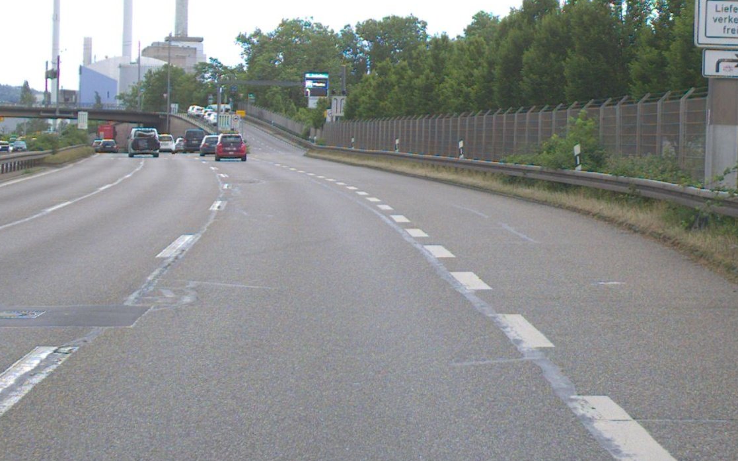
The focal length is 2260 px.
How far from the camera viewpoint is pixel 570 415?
12.3m

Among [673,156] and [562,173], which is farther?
[562,173]

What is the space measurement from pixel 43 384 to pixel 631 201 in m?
31.0

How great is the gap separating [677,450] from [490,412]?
5.71 ft

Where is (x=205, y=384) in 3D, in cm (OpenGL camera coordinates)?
(-100, -93, -1381)

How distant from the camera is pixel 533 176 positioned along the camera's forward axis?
59928 millimetres

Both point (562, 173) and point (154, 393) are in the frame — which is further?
point (562, 173)

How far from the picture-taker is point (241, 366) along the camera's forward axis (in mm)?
14777

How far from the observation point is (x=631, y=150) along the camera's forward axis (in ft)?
162

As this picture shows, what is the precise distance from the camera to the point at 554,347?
16158mm

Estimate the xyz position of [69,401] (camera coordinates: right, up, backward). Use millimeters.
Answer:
(-1703, -966, -12924)

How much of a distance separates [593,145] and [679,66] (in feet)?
23.4

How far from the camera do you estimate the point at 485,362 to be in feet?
49.2

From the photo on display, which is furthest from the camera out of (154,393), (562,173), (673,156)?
(562,173)

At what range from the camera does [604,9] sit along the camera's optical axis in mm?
65479

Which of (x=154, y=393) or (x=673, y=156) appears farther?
(x=673, y=156)

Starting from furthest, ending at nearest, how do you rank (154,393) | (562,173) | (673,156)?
(562,173)
(673,156)
(154,393)

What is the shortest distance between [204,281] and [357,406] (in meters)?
11.0

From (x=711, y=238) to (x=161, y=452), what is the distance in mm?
19846

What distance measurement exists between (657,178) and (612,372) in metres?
25.9

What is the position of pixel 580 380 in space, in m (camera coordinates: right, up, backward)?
(1.31, -0.92, -14.09)

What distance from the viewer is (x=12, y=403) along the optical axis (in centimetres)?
1277

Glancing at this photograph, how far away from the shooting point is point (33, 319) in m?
18.3
